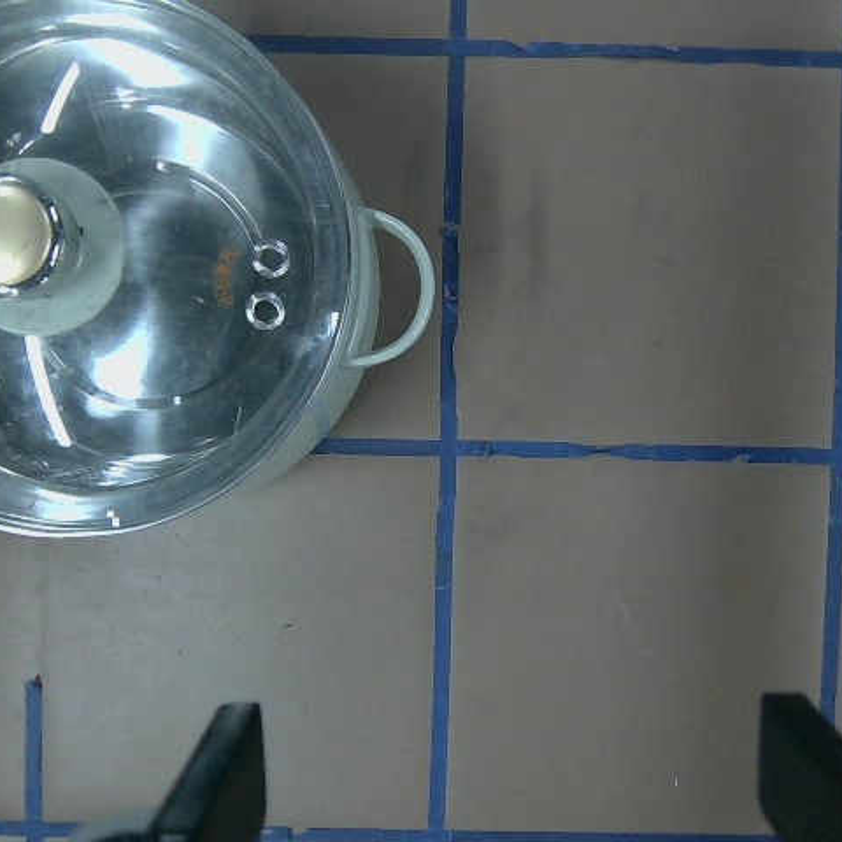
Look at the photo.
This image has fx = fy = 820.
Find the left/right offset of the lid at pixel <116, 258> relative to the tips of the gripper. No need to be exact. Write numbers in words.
left fourteen centimetres
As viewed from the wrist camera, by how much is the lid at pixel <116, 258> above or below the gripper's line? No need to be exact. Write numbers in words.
up ten centimetres
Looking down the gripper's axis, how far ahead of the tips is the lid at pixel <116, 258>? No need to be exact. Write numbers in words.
seventeen centimetres
